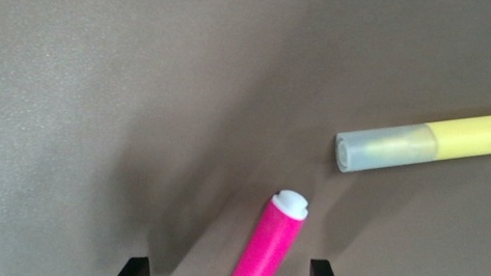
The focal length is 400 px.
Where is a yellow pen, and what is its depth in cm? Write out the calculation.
Pixel: (474, 140)
Edge pixels: (460, 118), (464, 156)
Size in the image = √((464 − 460)² + (156 − 118)²) = 38 px
Real size ≈ 1.5 cm
Depth = focal length × real size ÷ size in the image = 400 × 1.5 ÷ 38 = 15.8 cm
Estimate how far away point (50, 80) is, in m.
0.137
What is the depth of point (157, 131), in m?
0.147
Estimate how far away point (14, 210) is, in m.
0.148
